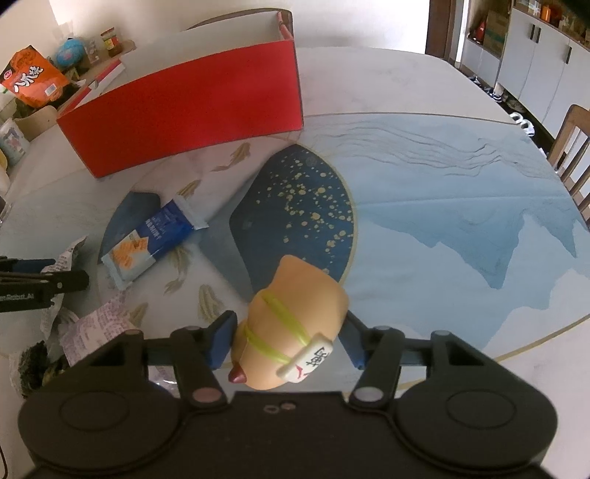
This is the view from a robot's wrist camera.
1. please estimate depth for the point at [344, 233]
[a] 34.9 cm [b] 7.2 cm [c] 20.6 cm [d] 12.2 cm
[c] 20.6 cm
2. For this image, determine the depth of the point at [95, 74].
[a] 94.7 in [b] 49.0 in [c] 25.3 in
[c] 25.3 in
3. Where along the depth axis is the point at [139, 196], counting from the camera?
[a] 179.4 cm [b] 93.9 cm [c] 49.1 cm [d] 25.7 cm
[d] 25.7 cm
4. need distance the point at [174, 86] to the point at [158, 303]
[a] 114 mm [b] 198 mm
[b] 198 mm
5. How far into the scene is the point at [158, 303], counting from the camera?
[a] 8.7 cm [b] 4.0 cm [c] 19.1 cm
[c] 19.1 cm
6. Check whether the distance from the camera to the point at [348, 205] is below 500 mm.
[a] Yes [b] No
[a] Yes
